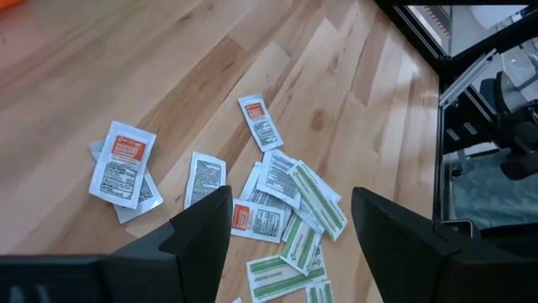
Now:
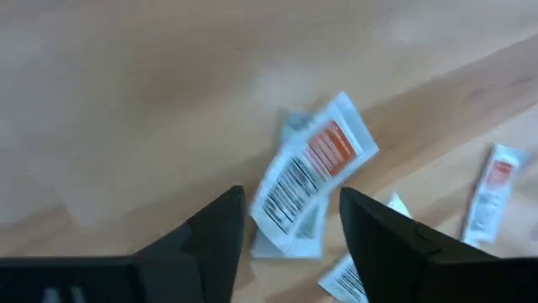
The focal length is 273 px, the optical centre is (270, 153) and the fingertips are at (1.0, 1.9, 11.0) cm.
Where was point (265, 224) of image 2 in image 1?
[109, 197]
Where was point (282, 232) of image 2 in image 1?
[126, 199]
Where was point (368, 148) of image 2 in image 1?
[151, 137]
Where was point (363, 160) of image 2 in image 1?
[151, 144]
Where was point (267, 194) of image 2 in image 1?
[101, 184]
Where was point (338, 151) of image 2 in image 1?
[132, 147]
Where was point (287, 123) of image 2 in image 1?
[94, 150]
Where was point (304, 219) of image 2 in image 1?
[139, 189]
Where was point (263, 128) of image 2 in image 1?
[82, 159]
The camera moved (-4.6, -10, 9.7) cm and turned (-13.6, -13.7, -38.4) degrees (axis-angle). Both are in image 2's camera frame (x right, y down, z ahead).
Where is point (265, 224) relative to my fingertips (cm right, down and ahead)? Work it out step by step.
Same point in image 1: (109, 197)
Lens distortion: small
Without the rotation = (109, 197) rotated by (13.6, 13.7, 38.4) degrees = (207, 54)
Shift in y = 54 - 224 = -170 px
Pixels from centre = 54 - 153 = -99 px
Depth = (focal length * move down - pixels from centre * move ahead) / shift = (273 * (-10) - (-99) * 9.7) / (-170) = (-2730 - (-960.3)) / (-170) = -1769.7 / (-170) = 10.4 cm
Right of the camera = (x - centre x) * depth / focal length = (265 - 270) * 10.4 / 273 = -0.2 cm
Down from the camera = (y - centre y) * depth / focal length = (224 - 153) * 10.4 / 273 = 2.7 cm
Offset = (right, down, depth) - fingertips = (-0.2, 2.7, 10.4) - (1.0, 1.9, 11.0) = (-1.2, 0.8, -0.6) cm
Would the fingertips close on that exact spot? yes
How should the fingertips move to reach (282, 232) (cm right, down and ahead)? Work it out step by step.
Same point in image 1: (126, 199)
Lens distortion: small
Without the rotation = (126, 199) rotated by (13.6, 13.7, 38.4) degrees = (218, 64)
Shift in y = 64 - 232 = -168 px
Pixels from centre = 64 - 153 = -89 px
Depth = (focal length * move down - pixels from centre * move ahead) / shift = (273 * (-10) - (-89) * 9.7) / (-168) = (-2730 - (-863.3)) / (-168) = -1866.7 / (-168) = 11.1 cm
Right of the camera = (x - centre x) * depth / focal length = (282 - 270) * 11.1 / 273 = 0.5 cm
Down from the camera = (y - centre y) * depth / focal length = (232 - 153) * 11.1 / 273 = 3.2 cm
Offset = (right, down, depth) - fingertips = (0.5, 3.2, 11.1) - (1.0, 1.9, 11.0) = (-0.5, 1.3, 0.1) cm
Would the fingertips close on that exact spot? maybe
